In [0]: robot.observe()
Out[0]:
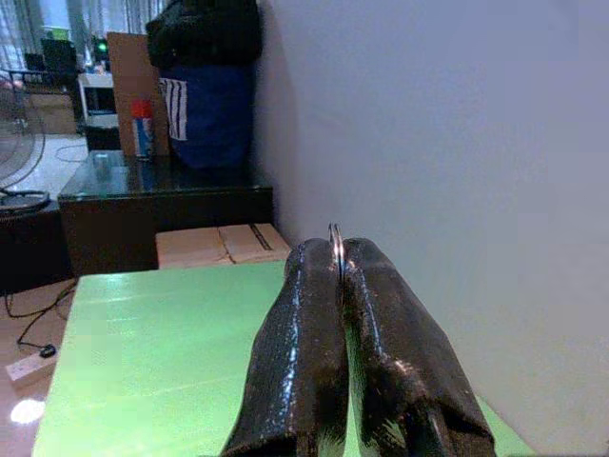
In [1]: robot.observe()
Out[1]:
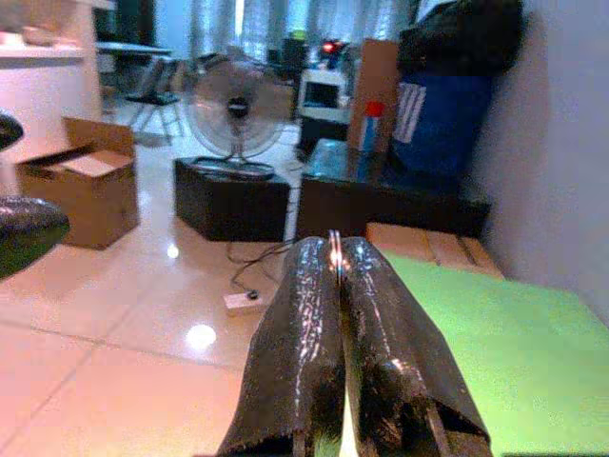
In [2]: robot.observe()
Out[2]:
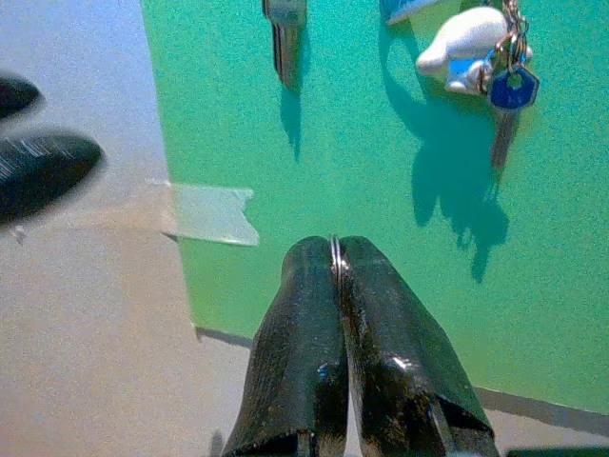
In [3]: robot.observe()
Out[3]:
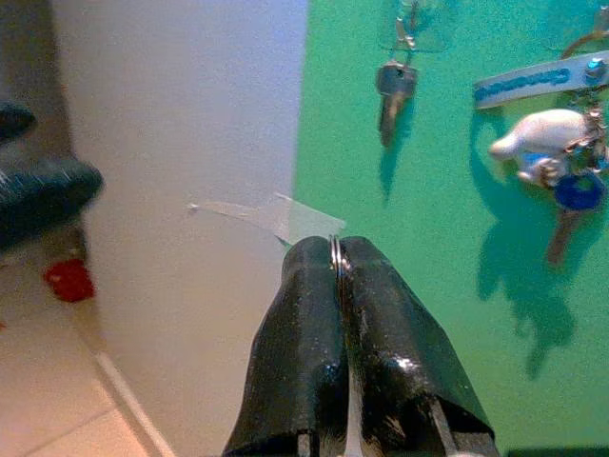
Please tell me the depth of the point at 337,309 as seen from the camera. 6.8 cm.
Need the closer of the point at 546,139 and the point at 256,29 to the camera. The point at 546,139.
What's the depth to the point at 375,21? 25.4 cm.
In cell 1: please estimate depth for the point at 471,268 85.9 cm.
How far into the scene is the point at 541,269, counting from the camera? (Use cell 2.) 24.5 cm.
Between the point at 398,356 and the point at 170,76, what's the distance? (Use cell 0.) 119.2 cm.
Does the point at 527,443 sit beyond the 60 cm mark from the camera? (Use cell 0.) Nope.
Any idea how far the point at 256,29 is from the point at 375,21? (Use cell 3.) 13.1 cm.
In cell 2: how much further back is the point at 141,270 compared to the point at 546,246 10.7 cm.
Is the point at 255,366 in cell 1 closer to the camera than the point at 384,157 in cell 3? Yep.
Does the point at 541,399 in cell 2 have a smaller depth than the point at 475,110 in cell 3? Nope.
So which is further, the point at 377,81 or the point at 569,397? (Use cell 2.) The point at 569,397.
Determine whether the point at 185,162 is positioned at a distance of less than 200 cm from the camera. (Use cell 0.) Yep.
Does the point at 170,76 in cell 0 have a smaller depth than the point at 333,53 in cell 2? Nope.
